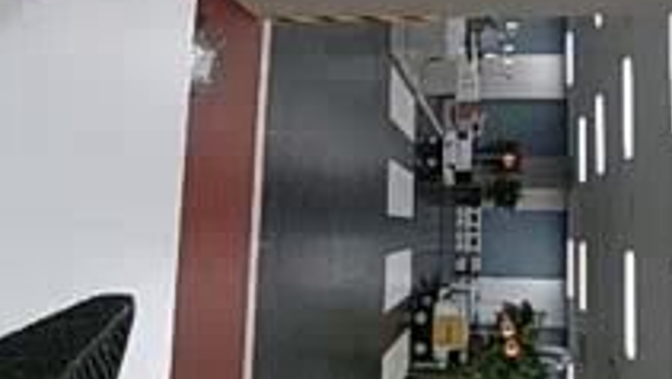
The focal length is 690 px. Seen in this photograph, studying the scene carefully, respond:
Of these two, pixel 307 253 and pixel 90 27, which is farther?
pixel 307 253

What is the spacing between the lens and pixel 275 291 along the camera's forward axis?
349.0 centimetres

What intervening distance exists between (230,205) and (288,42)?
103.2 cm

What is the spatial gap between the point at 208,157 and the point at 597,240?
756.0 centimetres

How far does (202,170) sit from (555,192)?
8.113 meters

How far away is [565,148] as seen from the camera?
9955 millimetres

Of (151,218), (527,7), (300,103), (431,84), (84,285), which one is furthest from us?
(431,84)

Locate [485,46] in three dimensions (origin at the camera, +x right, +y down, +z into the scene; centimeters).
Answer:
(230.4, -219.7, 1030.8)

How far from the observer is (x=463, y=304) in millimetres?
9090

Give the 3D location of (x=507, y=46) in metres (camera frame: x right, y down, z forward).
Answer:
(2.627, -2.181, 10.205)

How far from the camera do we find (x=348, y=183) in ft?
16.450

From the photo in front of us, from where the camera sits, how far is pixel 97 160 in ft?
1.503

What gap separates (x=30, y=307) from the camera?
40.3 cm

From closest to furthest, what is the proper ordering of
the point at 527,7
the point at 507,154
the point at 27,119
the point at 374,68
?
the point at 27,119 → the point at 527,7 → the point at 374,68 → the point at 507,154

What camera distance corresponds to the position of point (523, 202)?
398.74 inches

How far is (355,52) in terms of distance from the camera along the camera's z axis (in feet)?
16.633

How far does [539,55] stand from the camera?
10.133 m

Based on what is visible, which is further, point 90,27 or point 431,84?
point 431,84

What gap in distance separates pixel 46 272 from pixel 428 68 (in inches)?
316.19

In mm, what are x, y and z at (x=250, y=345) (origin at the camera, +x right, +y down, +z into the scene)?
(-361, 668, 3107)

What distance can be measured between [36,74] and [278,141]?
10.107 ft

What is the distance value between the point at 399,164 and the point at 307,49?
3.451 metres

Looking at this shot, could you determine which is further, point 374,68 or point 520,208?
point 520,208
